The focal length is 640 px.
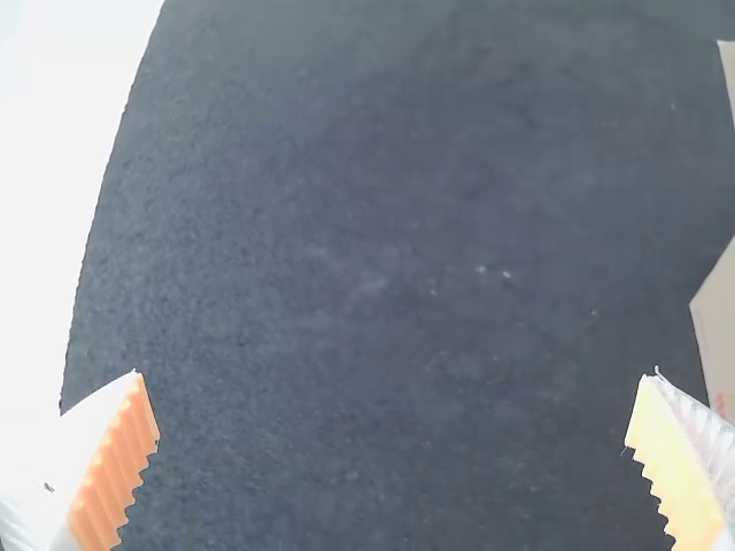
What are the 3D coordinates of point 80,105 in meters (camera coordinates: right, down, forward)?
(-0.308, -0.178, 0.524)

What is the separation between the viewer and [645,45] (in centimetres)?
54.3

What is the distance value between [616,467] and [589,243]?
15.8 centimetres

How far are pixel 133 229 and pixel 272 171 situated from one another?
11.5 cm

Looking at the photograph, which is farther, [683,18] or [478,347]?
[683,18]

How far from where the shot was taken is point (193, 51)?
21.47 inches

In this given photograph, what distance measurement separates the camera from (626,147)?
0.469 metres

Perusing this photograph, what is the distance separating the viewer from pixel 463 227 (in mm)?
429

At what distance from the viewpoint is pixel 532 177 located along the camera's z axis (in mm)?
452

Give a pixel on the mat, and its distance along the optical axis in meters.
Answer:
(379, 263), 0.415 meters

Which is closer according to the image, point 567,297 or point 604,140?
point 567,297

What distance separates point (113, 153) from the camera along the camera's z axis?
0.478m

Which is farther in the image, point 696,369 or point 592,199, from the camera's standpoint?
point 592,199

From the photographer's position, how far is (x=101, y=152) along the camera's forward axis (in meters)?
0.485

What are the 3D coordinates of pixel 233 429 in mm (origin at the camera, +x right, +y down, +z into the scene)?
(-97, 85, 359)

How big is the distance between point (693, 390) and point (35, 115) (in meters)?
0.635

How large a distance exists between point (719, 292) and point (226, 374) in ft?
1.036

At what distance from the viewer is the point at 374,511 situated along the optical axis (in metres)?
0.335
